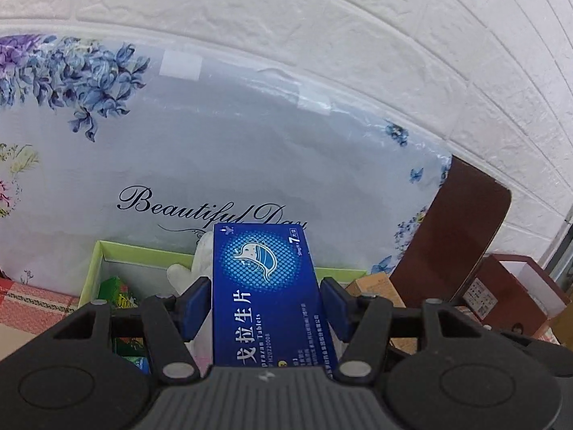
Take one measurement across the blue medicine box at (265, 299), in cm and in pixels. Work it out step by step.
True size ≈ 5.0 cm
Edges: (213, 299), (321, 299)
Size in the image = 321 − 213 = 108 px
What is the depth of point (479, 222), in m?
0.36
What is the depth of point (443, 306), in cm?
8.4
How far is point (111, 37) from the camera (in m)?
0.18
